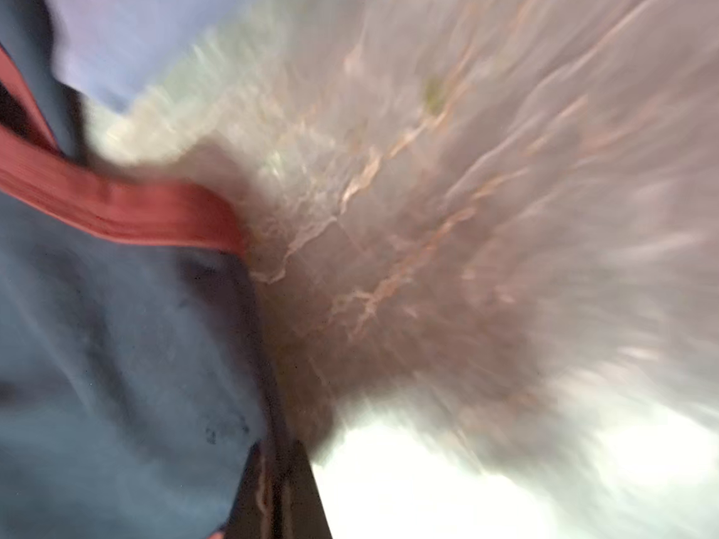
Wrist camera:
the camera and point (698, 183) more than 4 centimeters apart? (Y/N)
Y
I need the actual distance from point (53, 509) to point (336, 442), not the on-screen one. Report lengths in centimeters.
about 10.1 centimeters
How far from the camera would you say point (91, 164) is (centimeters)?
about 11.6 centimeters
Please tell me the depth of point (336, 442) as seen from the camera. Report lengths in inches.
about 4.7 inches
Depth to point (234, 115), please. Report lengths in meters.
about 0.110 meters
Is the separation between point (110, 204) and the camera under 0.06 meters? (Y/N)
N
